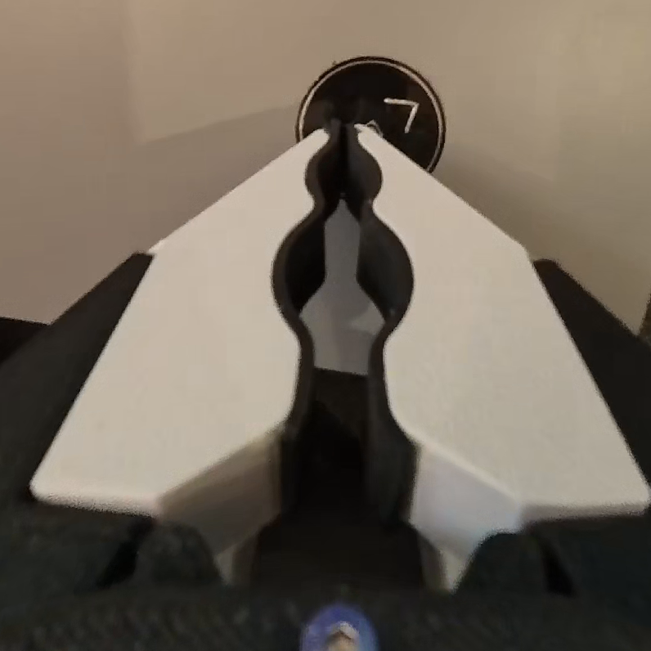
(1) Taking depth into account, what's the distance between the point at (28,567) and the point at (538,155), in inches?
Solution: Roughly 4.7 inches
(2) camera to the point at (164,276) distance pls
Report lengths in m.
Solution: Roughly 0.092 metres
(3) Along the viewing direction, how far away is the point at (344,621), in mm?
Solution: Roughly 58 millimetres
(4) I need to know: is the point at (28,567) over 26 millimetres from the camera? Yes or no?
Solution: Yes
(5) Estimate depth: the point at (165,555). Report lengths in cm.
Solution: Roughly 6.5 centimetres
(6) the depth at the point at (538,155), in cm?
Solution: Roughly 14.0 centimetres
